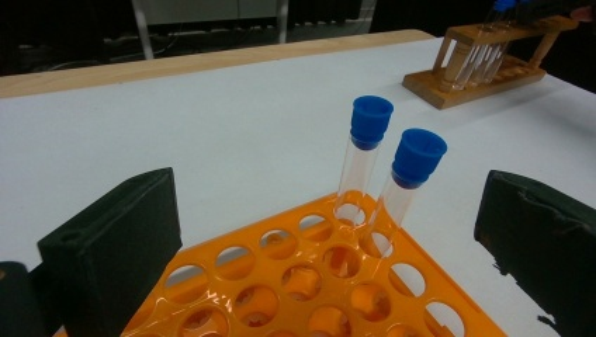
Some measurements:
What's your best estimate of how long the blue cap located at column 420, row 150 is?
(A) 0.023 m
(B) 0.047 m
A
Edge to edge, how wide is the blue cap located at column 420, row 150 in metres?
0.014 m.
Please compare the wooden rack located at column 429, row 83 and the blue cap located at column 420, row 150 and say which is nearer to the camera.
(A) the blue cap
(B) the wooden rack
A
